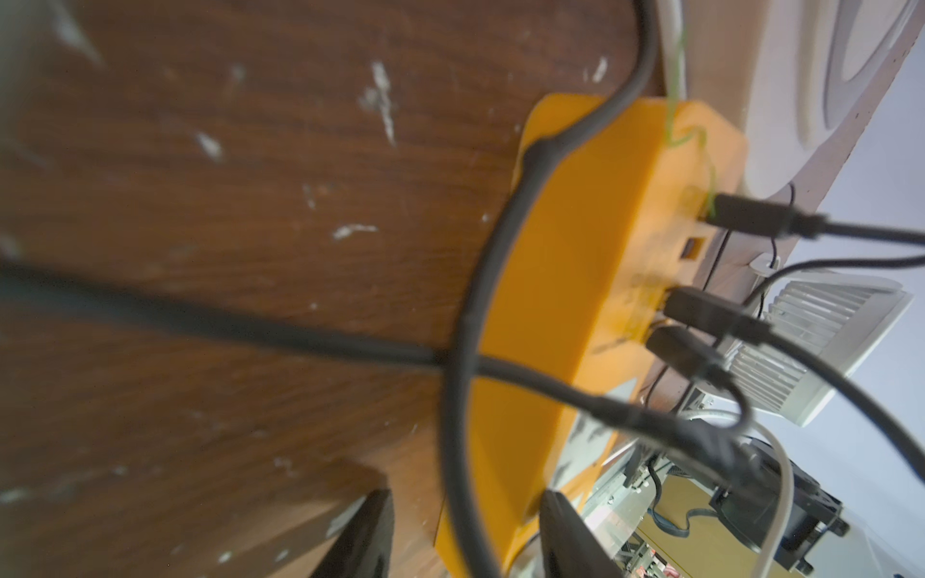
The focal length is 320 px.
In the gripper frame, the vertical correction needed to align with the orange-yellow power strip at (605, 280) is 6.0 centimetres up.
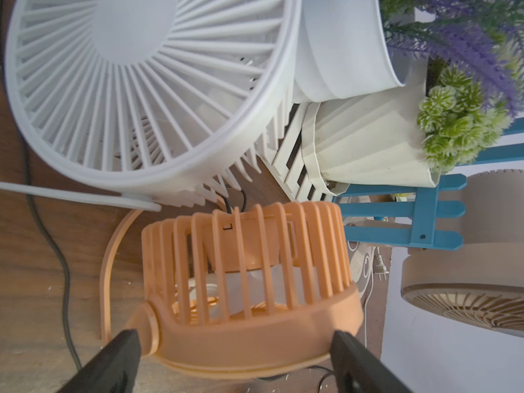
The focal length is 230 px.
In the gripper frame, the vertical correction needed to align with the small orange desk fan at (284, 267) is 2.2 centimetres up.
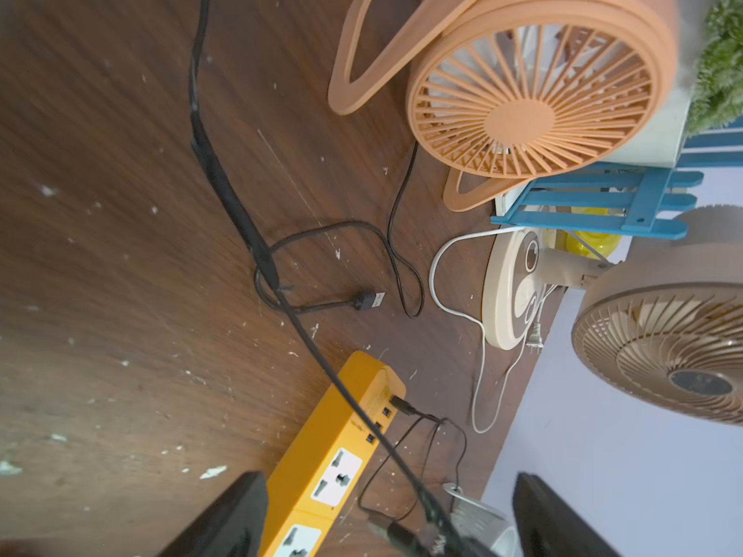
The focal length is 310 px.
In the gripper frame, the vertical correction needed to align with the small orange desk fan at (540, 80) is 10.8 centimetres up.
